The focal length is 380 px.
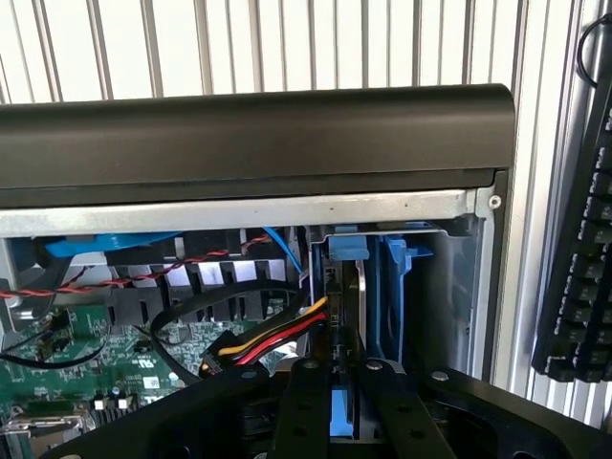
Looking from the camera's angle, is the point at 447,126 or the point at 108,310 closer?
the point at 447,126

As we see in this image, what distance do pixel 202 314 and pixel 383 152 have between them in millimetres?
161

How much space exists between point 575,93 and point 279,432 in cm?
35.1

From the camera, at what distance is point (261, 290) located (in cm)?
22.6

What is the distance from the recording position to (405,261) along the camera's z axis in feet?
0.566

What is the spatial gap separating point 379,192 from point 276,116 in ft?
0.154

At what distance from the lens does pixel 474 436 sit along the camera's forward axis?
0.299 ft

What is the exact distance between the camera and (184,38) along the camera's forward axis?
28.8 cm

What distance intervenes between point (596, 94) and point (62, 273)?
38.9cm

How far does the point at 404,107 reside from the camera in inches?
5.35

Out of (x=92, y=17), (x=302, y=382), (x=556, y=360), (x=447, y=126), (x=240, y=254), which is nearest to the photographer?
(x=302, y=382)

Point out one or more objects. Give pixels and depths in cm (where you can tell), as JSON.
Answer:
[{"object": "keyboard", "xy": [574, 239], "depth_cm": 30.8}, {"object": "disk", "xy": [343, 417]}]

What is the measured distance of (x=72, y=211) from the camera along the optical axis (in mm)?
142

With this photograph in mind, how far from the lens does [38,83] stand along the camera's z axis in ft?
0.963

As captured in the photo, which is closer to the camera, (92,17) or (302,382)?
(302,382)

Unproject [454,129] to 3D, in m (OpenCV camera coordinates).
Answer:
(0.054, -0.038, 0.136)

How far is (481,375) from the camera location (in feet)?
0.533

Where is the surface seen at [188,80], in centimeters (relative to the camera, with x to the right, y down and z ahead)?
(-9.2, -12.1, 29.5)
